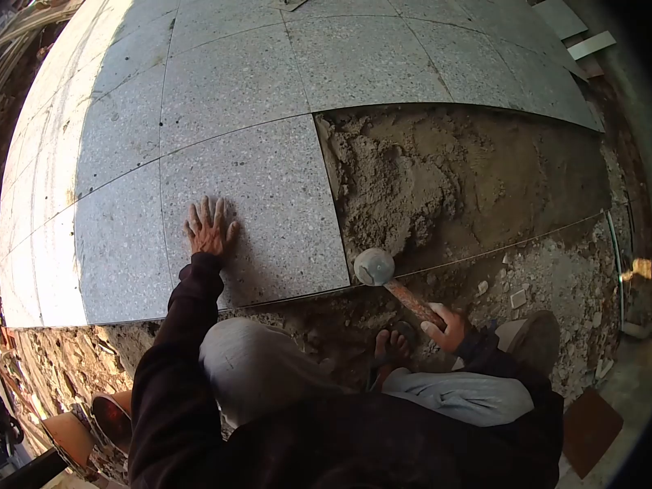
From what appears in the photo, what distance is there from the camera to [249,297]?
500 mm

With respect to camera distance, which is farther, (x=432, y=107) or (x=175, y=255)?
(x=432, y=107)

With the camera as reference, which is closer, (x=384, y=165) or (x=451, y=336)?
(x=451, y=336)

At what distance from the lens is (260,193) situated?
51.4 cm

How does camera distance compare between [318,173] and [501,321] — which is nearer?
[318,173]

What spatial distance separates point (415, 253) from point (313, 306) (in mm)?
266

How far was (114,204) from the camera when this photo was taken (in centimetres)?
49.8

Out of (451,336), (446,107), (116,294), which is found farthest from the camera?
(446,107)

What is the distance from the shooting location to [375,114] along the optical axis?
0.571 metres

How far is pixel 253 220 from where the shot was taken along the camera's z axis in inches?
20.11

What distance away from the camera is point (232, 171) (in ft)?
1.689

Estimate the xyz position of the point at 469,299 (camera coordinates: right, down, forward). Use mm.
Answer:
(401, 148, 603)

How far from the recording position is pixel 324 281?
1.676ft

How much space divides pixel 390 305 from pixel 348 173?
321 mm

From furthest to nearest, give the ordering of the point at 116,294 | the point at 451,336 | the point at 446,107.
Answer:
1. the point at 446,107
2. the point at 116,294
3. the point at 451,336

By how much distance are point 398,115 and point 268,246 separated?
1.548 ft

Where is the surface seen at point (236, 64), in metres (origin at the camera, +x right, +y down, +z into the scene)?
(-0.236, -0.506, 0.534)

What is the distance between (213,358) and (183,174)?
0.439 m

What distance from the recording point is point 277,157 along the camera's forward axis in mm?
519

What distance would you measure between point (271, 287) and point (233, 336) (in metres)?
0.219

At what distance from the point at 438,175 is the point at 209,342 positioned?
1.904 ft

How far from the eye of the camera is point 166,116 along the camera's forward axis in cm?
51.8

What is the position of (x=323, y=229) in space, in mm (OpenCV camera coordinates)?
(-4, -30, 515)
